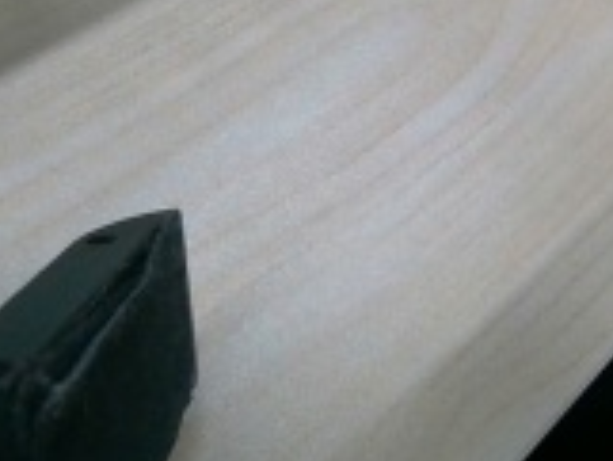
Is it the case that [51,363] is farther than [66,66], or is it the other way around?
[66,66]

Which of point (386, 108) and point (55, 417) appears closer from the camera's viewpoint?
point (55, 417)

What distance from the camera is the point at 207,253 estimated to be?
12.2cm

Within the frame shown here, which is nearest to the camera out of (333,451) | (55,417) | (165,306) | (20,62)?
(55,417)

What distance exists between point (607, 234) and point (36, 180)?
0.088 m

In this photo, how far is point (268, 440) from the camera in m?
0.112

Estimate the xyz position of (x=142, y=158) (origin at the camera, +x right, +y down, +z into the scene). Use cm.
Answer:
(-2.4, -1.1, 12.7)

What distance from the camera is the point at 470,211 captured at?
130 millimetres

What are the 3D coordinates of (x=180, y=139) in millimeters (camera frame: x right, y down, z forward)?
(-18, -14, 130)

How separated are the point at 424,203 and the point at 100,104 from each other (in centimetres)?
5.2

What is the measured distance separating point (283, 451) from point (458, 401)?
0.025 metres

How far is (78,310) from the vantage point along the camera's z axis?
0.239 feet

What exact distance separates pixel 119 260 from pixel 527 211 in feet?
0.240

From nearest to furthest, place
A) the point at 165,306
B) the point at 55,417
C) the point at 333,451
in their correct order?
the point at 55,417, the point at 165,306, the point at 333,451

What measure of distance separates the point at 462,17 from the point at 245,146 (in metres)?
0.048

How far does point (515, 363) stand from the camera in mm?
120

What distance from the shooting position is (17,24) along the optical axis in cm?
13.5

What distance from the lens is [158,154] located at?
128 millimetres

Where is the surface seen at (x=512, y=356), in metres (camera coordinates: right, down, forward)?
(0.031, 0.019, 0.120)

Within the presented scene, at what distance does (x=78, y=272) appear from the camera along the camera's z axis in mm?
79

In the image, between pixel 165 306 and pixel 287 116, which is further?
pixel 287 116

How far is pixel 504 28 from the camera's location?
147 millimetres

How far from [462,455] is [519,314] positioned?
2.3 cm
